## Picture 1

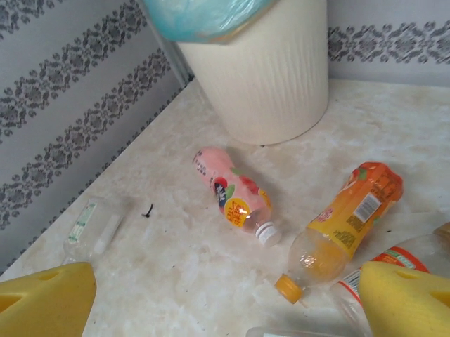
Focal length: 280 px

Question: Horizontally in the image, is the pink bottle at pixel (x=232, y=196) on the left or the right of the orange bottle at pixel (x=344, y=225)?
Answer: left

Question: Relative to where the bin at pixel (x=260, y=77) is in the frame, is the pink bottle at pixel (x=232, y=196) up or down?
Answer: down

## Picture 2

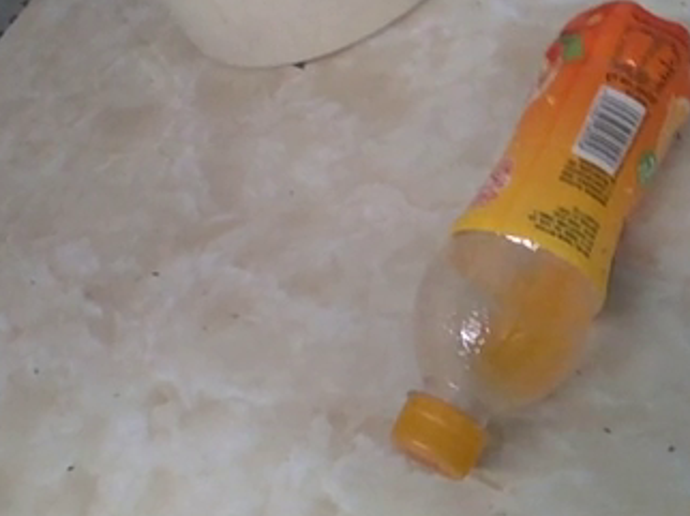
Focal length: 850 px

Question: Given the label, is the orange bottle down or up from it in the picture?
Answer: down

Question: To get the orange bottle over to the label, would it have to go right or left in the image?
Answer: right

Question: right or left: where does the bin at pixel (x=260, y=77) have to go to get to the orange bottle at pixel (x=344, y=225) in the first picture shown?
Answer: right

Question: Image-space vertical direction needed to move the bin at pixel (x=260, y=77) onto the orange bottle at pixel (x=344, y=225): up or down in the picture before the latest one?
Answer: down

